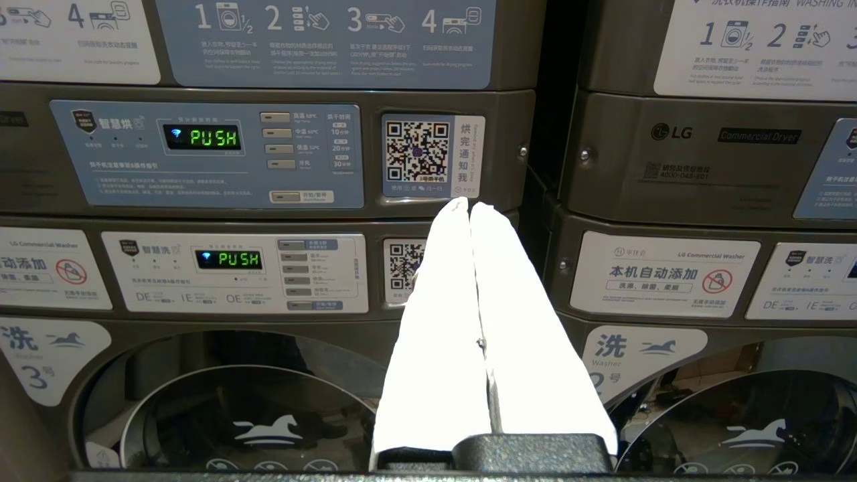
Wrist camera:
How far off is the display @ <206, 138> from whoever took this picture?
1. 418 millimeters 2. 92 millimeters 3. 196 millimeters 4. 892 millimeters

1

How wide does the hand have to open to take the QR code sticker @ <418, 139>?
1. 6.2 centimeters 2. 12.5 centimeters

1

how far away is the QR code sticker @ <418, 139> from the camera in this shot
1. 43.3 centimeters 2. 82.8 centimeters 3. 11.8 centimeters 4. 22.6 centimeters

1

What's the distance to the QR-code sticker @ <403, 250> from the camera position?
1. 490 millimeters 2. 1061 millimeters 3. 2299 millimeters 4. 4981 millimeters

1

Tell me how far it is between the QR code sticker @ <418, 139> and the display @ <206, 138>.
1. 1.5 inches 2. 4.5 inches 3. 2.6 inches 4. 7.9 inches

4

